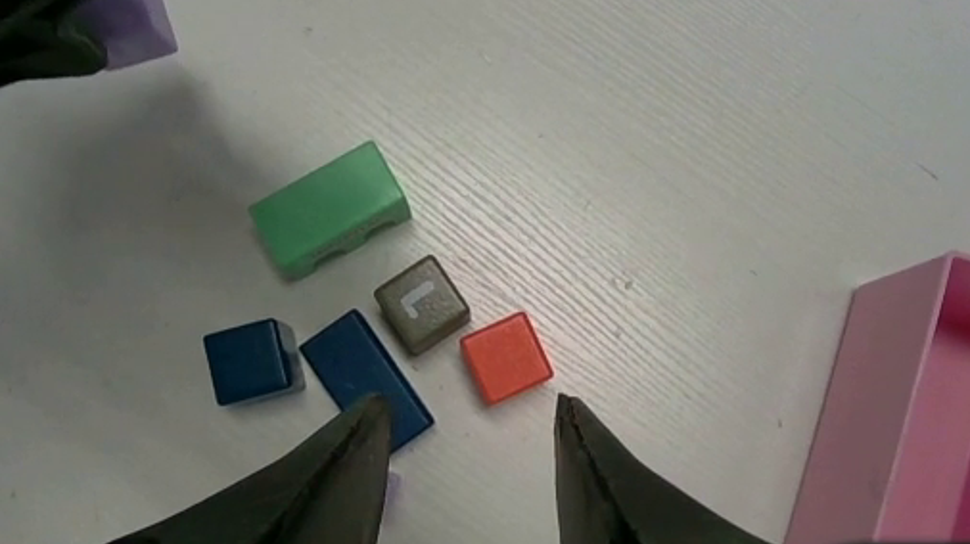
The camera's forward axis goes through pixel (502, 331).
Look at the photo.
- What are the camera-frame x, y, z coordinates of the green bar, in centimetres? The axes are x right, y down, z forward.
= (-7.6, -4.6, 30.7)
